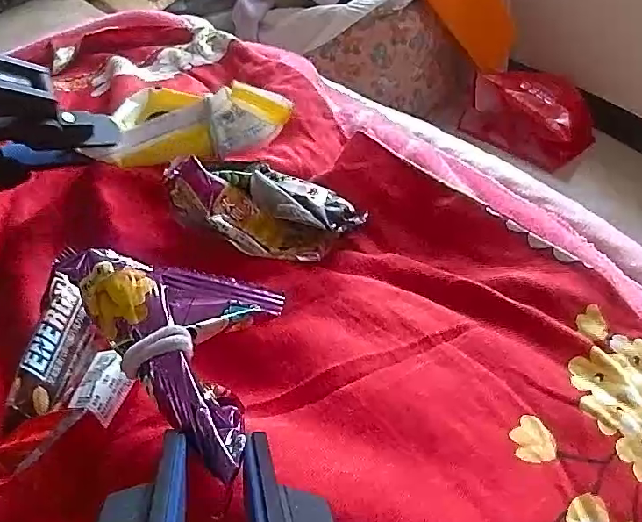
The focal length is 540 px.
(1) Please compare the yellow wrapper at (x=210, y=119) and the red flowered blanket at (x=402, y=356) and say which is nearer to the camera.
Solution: red flowered blanket
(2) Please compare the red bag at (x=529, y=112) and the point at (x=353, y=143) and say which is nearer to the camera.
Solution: point at (x=353, y=143)
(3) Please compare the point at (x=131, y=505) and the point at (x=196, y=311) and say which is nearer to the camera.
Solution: point at (x=131, y=505)
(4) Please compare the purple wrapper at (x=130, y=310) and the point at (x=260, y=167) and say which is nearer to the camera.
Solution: purple wrapper at (x=130, y=310)
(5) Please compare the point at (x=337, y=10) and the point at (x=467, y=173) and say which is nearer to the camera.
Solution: point at (x=467, y=173)
